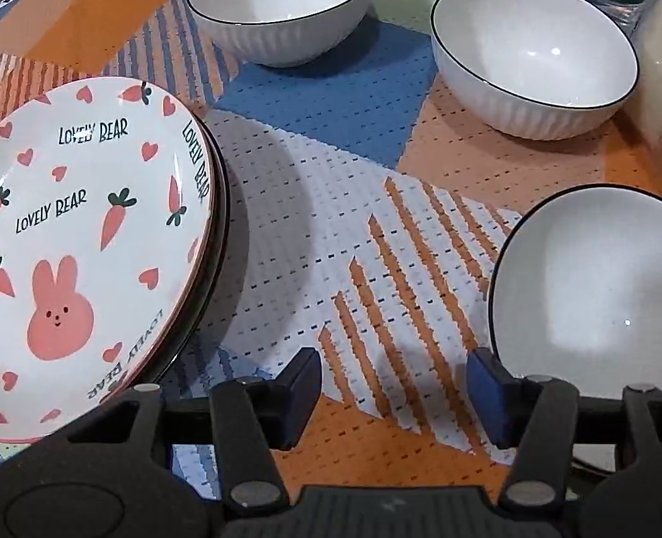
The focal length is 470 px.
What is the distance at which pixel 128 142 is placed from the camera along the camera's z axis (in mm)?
238

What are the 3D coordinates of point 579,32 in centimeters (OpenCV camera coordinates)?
(14.8, -14.4, 23.0)

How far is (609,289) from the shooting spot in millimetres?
187

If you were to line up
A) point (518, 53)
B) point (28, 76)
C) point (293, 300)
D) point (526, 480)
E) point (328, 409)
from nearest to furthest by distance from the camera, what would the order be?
point (526, 480) < point (328, 409) < point (293, 300) < point (518, 53) < point (28, 76)

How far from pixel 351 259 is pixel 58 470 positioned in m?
0.182

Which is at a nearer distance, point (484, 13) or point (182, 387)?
point (182, 387)

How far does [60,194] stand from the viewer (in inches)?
9.17

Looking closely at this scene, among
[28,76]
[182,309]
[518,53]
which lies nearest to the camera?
[182,309]

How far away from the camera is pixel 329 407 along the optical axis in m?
0.202

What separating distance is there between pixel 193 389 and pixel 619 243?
20.5cm

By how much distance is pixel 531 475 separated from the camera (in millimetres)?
62

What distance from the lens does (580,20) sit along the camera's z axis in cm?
22.7

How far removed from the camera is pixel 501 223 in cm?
22.9

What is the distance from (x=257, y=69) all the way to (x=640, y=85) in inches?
9.51

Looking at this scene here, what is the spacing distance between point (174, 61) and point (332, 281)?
0.209m

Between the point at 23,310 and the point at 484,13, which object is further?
the point at 484,13

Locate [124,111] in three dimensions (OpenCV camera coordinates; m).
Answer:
(-0.118, -0.086, 0.236)

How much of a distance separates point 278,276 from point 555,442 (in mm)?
173

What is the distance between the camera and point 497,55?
0.257m

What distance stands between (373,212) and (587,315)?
118 mm

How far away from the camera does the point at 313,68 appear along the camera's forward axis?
28.8cm

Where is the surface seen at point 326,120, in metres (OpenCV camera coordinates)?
(-0.004, -0.087, 0.268)

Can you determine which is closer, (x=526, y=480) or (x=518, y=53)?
(x=526, y=480)
